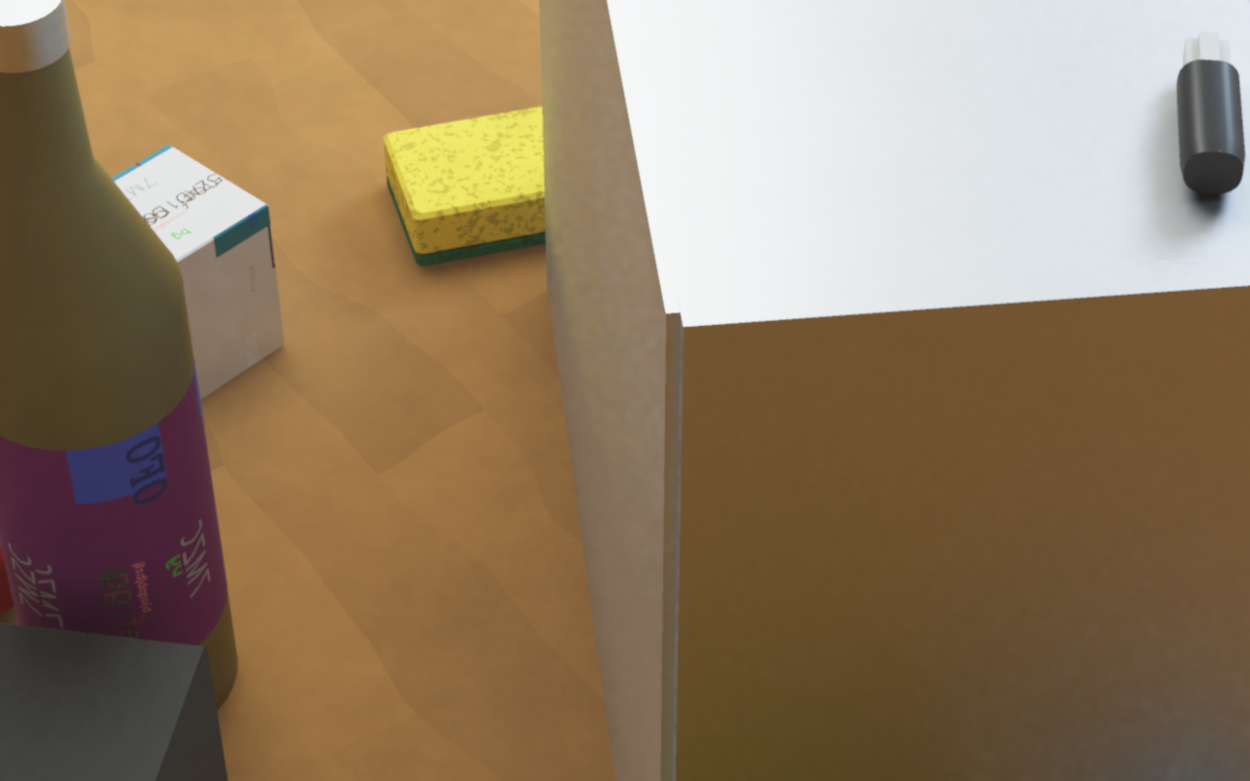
camera depth of point (56, 258): 839 millimeters
camera depth of the plug near (1210, 116): 684 millimeters
camera depth of the sponge near (469, 185): 1176 millimeters
camera depth of point (402, 194): 1180 millimeters
camera depth of point (1138, 750): 772 millimeters
camera depth of point (233, 615): 1024 millimeters
point (653, 617) camera range: 749 millimeters
point (472, 247) z-depth: 1181 millimeters
